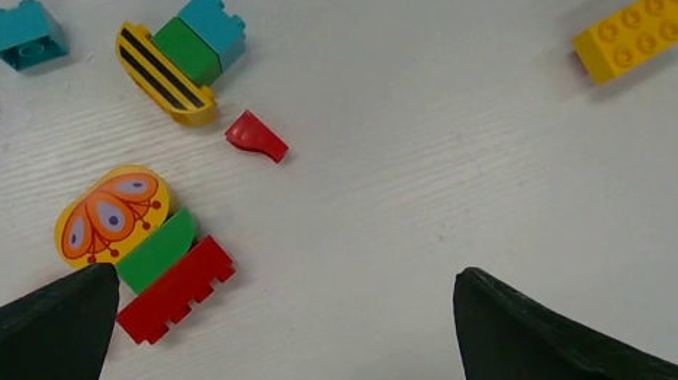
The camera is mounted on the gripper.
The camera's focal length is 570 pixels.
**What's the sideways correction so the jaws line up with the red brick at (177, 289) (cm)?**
Relative to the jaws, the side-to-side position of the red brick at (177, 289) is 5.8 cm left.

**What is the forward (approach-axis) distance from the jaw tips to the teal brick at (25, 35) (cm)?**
To be level with the teal brick at (25, 35), the gripper must still advance 17.2 cm.

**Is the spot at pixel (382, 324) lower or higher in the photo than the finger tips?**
In the photo, the spot at pixel (382, 324) appears lower than the finger tips.

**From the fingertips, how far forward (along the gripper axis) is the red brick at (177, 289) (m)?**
Along where the gripper points, the separation between its tips and the red brick at (177, 289) is 0.071 m.

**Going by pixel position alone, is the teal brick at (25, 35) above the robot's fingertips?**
Yes.

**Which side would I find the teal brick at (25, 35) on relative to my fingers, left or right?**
Compared with the jaws, the teal brick at (25, 35) is off to the left.

